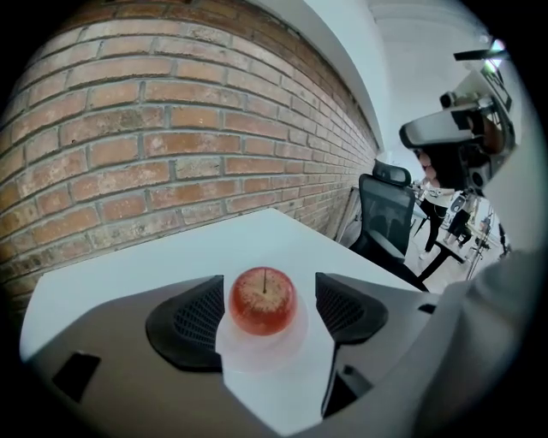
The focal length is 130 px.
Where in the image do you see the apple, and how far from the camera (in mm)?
(264,299), 108 mm

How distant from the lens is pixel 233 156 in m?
0.313

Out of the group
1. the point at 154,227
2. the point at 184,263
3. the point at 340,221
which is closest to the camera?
the point at 184,263

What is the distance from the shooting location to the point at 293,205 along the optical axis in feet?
1.924

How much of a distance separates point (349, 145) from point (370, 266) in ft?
3.069

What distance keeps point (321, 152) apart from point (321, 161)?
4.5 cm

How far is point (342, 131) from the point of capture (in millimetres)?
659

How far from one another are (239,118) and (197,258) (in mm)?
347

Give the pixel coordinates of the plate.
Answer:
[262, 351]

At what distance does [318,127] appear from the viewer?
0.495 metres

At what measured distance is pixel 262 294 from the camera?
0.364 feet

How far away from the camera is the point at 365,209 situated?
724mm

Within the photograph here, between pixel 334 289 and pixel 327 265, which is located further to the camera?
pixel 327 265

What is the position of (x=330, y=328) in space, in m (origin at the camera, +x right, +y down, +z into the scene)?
(0.038, 0.074, 0.065)

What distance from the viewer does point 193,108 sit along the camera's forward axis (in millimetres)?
200

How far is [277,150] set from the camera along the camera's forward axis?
40.4 centimetres

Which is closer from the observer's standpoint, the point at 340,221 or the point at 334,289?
the point at 334,289

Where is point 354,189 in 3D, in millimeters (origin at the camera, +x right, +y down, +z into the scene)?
(853, -285, 1208)

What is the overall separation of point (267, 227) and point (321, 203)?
563mm
